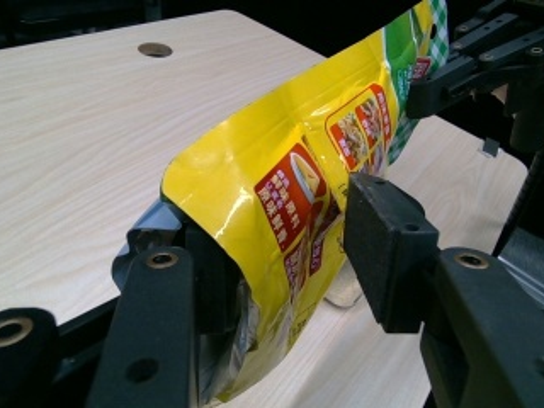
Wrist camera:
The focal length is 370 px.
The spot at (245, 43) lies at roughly 62.7 cm from the camera.
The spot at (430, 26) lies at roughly 20.0 cm from the camera.
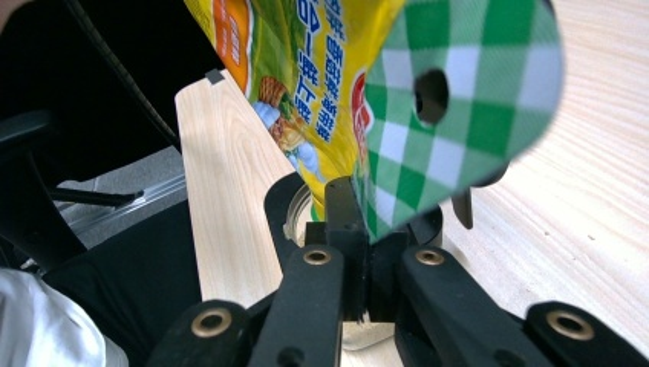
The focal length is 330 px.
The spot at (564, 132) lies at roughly 25.9 cm from the camera.
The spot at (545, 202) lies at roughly 22.2 cm from the camera.
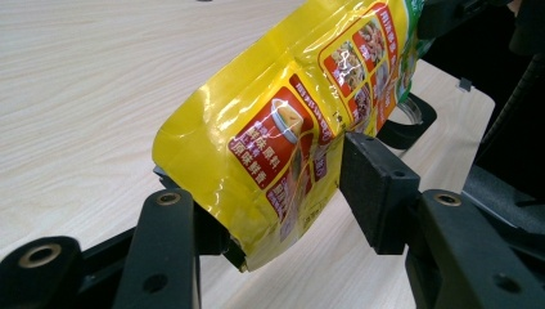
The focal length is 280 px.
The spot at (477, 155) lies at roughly 38.7 cm from the camera.
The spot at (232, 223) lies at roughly 8.1 cm from the camera.
